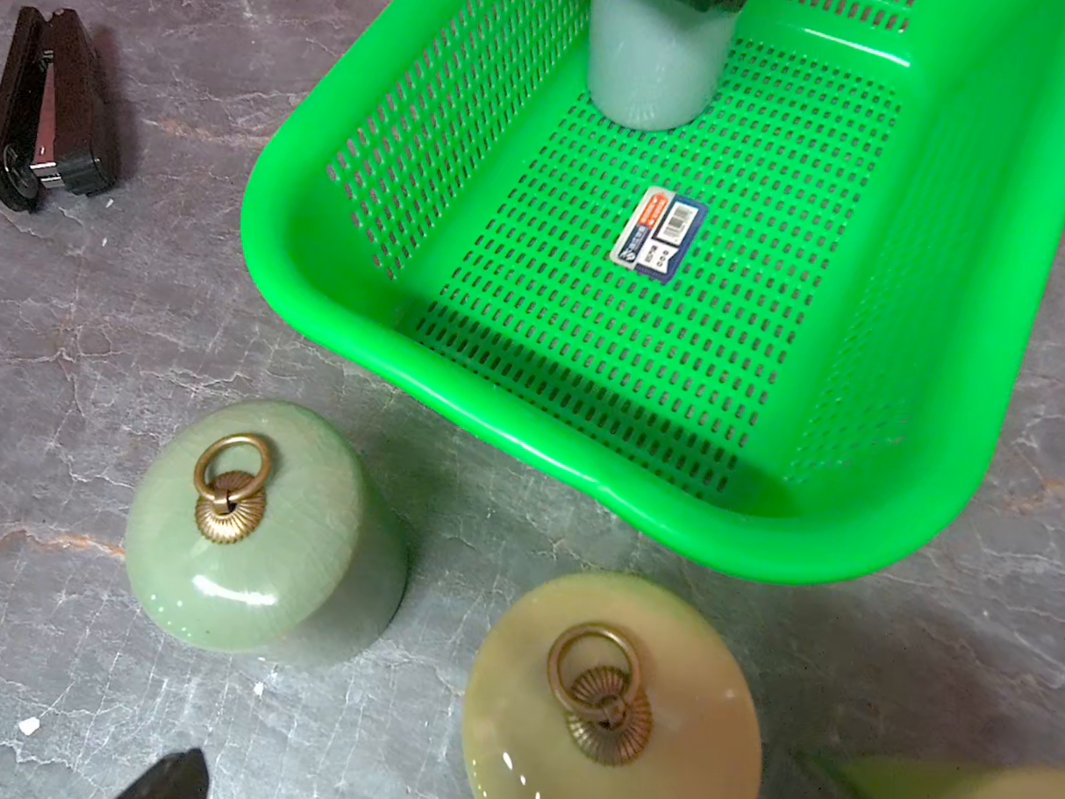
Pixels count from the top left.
What gripper opening do I need for the sticker at (666,222)? Answer: 1.4 inches
